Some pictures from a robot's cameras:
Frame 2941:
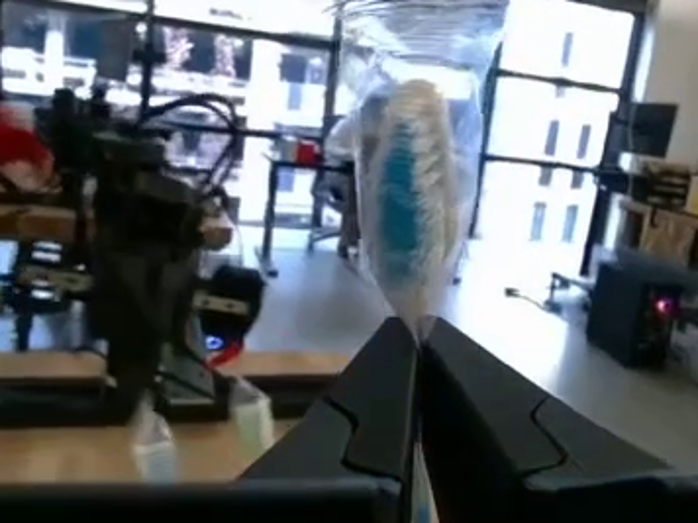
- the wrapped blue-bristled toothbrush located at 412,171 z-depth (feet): 0.3
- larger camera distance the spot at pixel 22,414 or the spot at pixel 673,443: spot at pixel 673,443
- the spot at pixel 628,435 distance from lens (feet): 8.2
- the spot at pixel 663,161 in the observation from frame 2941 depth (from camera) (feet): 12.3
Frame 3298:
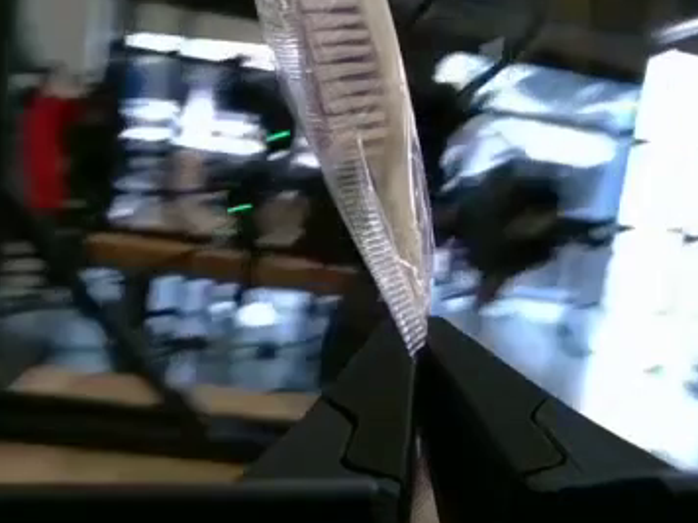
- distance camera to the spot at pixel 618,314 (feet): 15.0
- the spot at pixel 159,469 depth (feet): 1.9
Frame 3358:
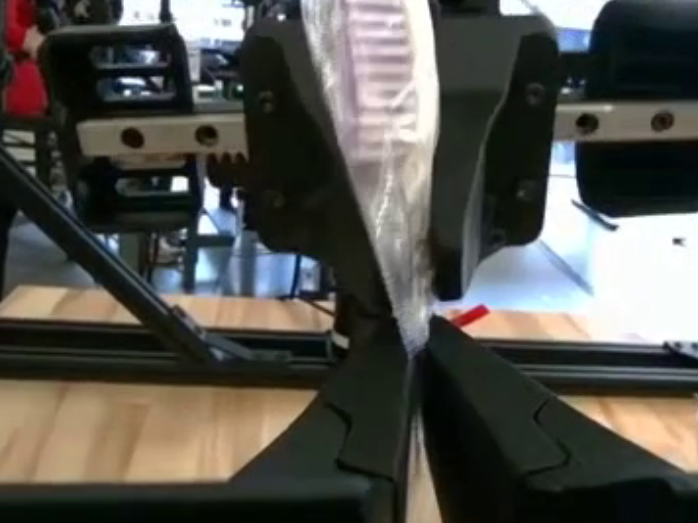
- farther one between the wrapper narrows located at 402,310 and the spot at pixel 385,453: wrapper narrows located at 402,310
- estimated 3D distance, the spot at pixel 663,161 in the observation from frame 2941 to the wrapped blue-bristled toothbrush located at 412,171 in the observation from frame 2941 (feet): 13.6
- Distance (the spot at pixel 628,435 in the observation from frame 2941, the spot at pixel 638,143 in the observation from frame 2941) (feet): 6.9
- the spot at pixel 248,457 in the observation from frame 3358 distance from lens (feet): 1.5
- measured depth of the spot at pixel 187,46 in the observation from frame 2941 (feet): 14.4
